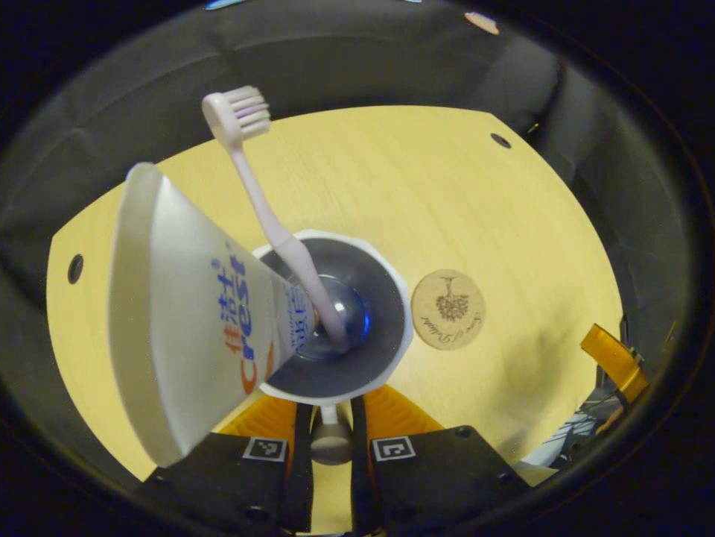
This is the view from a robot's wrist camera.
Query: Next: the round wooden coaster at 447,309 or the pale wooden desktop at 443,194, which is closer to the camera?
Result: The round wooden coaster.
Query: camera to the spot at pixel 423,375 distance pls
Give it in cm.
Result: 21.8 centimetres.
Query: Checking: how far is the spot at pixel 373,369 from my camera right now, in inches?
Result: 4.1 inches.
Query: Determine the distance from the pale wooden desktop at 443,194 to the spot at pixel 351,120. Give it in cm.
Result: 21.7 centimetres.
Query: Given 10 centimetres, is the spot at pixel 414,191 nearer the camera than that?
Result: No.
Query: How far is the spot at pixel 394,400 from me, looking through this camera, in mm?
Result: 99 millimetres.
